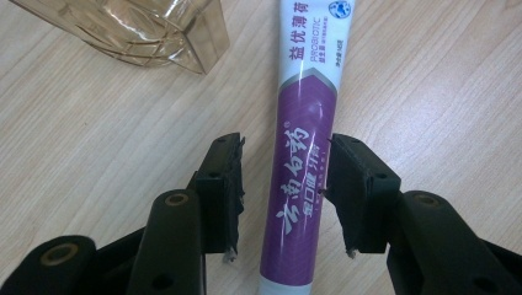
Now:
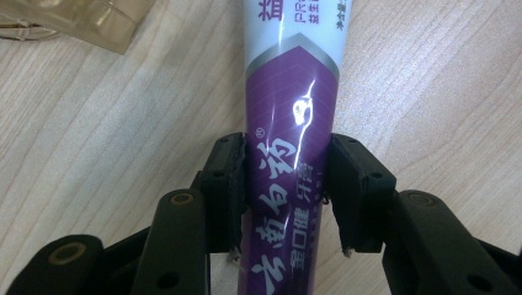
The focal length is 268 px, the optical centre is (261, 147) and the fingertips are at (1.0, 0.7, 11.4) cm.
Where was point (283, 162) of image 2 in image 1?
[301, 143]
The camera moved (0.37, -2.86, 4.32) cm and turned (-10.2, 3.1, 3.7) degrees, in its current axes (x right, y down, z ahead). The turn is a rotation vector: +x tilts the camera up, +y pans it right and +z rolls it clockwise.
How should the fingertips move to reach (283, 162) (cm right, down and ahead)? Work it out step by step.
Same point in image 1: (301, 143)
Lens distortion: small
Without the rotation = (301, 143) rotated by (10.2, -3.1, -3.7) degrees = (285, 93)
Shift in y = 93 - 162 = -69 px
Pixels from centre = 93 - 147 = -54 px
Depth = (focal length * move down - pixels from centre * move ahead) / shift = (268 * (-2.86) - (-54) * 4.32) / (-69) = (-766.48 - (-233.28)) / (-69) = -533.2 / (-69) = 7.7 cm
Right of the camera = (x - centre x) * depth / focal length = (283 - 261) * 7.7 / 268 = 0.6 cm
Down from the camera = (y - centre y) * depth / focal length = (162 - 147) * 7.7 / 268 = 0.4 cm
From the fingertips = (right, down, depth) - fingertips = (0.6, 0.4, 7.7) - (1.0, 0.7, 11.4) = (-0.4, -0.3, -3.7) cm
Would closing now pinch that exact spot? maybe
